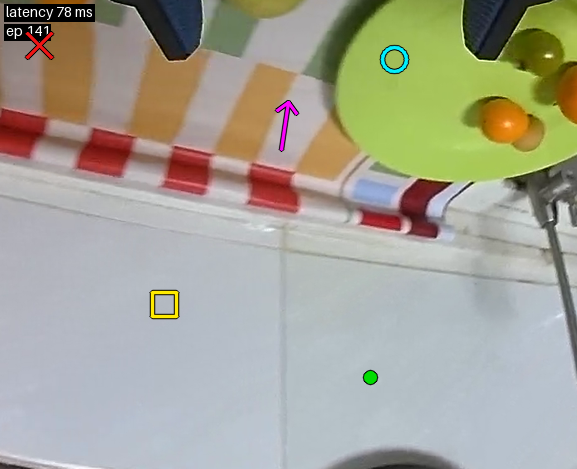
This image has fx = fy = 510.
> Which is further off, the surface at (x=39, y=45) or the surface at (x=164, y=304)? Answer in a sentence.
Between the surface at (x=39, y=45) and the surface at (x=164, y=304), the greater distance from the camera belongs to the surface at (x=164, y=304).
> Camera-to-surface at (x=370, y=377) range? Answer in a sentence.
From the lens, the surface at (x=370, y=377) is about 40.1 cm away.
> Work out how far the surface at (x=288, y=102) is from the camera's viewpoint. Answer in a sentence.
The range from the camera to the surface at (x=288, y=102) is 34.6 cm.
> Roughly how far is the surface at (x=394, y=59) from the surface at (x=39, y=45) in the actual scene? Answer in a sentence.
The distance of the surface at (x=394, y=59) from the surface at (x=39, y=45) is about 23.1 cm.
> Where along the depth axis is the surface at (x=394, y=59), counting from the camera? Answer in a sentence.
The surface at (x=394, y=59) lies at roughly 29.1 cm from the camera.
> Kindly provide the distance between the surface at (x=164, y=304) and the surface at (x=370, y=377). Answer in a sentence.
The actual distance between the surface at (x=164, y=304) and the surface at (x=370, y=377) is close to 17.2 cm.
